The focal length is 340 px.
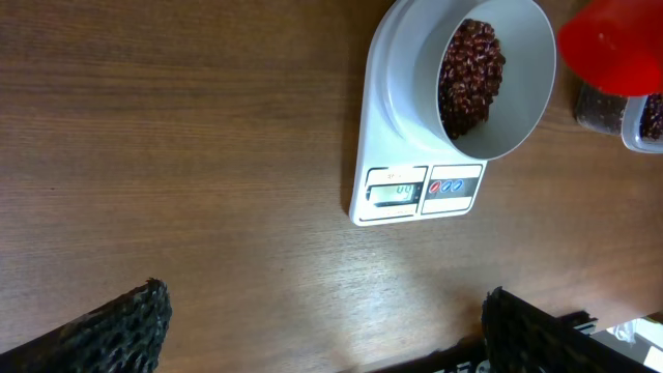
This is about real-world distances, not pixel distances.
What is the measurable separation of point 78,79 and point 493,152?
1.009ft

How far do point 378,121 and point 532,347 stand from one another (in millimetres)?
231

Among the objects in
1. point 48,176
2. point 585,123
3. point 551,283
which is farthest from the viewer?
point 551,283

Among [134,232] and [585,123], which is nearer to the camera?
[134,232]

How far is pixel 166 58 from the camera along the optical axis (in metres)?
0.234

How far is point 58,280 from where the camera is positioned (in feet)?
0.816

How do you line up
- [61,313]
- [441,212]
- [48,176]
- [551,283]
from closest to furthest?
[48,176] < [61,313] < [441,212] < [551,283]

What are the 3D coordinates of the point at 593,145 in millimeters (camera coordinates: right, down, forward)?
(362, -57, 462)

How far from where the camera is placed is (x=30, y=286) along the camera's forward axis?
0.243m

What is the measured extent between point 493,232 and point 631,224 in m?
0.337

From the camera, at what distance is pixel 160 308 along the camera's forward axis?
0.326 ft

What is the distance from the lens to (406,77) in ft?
0.866

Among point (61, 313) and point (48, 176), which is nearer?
point (48, 176)

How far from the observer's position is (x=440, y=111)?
11.11 inches

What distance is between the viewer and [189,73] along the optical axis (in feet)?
0.796

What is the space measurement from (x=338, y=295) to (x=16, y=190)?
282mm

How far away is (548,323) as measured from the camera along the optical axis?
7.4 cm

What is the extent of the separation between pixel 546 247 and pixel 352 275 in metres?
0.320

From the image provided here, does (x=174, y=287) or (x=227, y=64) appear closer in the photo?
(x=227, y=64)

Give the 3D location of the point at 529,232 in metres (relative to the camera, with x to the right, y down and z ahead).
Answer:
(0.274, 0.064, 0.463)

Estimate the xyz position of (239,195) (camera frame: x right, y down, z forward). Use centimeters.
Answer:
(-7.8, 0.7, 28.5)

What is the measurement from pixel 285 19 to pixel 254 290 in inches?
9.38

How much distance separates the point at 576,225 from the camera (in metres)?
0.504
